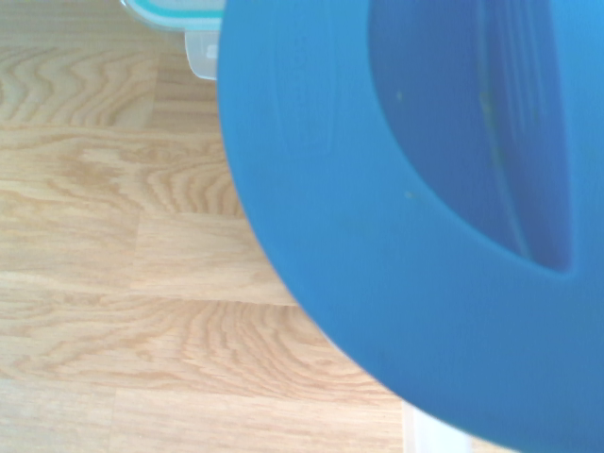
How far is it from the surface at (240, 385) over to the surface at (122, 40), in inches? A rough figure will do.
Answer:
9 in
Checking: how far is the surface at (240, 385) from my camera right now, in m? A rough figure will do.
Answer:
0.32 m
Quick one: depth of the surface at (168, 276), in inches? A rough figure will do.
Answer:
13 in
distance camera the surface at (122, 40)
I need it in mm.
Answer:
357 mm
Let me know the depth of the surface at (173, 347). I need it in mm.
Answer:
320 mm
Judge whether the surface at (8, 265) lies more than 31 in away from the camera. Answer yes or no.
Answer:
no
